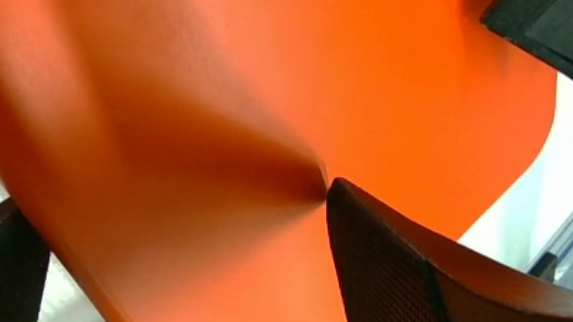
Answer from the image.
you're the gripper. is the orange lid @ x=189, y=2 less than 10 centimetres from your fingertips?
Yes
